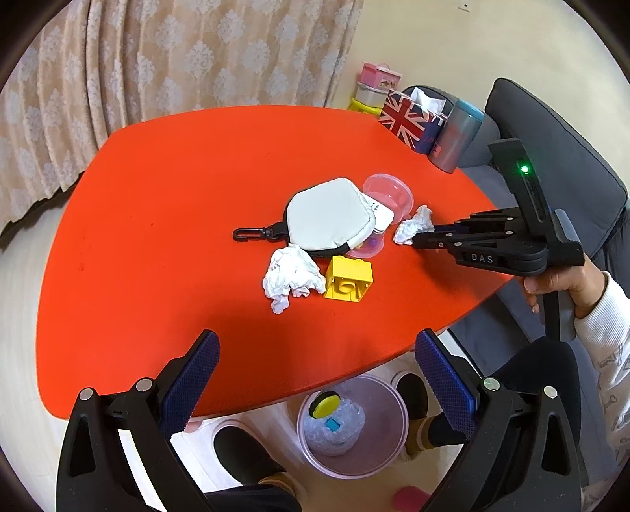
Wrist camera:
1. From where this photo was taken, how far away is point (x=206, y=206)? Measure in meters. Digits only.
0.230
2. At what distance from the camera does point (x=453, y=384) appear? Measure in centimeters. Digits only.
7.1
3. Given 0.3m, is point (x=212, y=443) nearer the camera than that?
nope
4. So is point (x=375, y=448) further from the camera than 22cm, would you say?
yep
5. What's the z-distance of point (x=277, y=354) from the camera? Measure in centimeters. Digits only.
16.2
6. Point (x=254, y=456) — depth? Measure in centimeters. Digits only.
39.3
